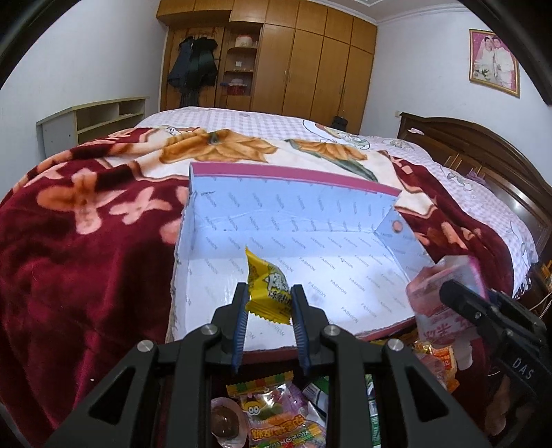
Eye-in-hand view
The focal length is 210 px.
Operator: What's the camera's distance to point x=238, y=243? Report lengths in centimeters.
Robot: 24.6 centimeters.
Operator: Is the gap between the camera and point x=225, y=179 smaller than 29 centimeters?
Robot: Yes.
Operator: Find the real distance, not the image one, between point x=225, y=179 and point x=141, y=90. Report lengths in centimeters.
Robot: 286.7 centimeters.
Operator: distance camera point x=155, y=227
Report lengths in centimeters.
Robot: 22.7 centimeters.
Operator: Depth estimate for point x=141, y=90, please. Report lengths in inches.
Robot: 73.1 inches.
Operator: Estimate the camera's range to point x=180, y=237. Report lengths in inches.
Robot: 6.8 inches.
